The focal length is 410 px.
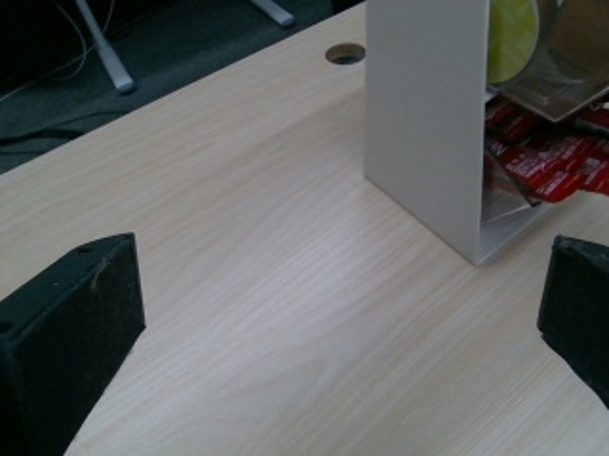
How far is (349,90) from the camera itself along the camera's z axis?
449 millimetres

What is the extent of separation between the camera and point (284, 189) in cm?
37.1

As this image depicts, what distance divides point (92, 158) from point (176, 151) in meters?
0.090

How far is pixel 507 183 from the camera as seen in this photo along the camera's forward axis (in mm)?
248

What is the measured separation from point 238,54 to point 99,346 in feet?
5.845

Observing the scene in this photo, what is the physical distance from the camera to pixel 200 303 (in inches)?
12.19

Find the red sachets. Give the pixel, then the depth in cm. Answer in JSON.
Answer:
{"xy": [594, 160], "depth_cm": 23.8}

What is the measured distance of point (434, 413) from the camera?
24.7cm

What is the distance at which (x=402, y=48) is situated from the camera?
0.249m

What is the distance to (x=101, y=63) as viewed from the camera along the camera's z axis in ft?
5.756

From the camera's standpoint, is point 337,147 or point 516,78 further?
point 337,147

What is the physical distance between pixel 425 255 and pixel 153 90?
5.072 feet

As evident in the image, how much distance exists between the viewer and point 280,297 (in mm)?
305

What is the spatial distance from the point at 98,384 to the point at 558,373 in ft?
0.888

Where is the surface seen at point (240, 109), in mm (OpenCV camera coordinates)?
(-69, -130, 450)

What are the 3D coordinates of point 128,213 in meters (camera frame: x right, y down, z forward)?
(-0.159, -0.013, 0.373)

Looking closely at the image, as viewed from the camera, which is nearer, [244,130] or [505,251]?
[505,251]

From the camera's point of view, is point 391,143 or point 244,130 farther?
point 244,130
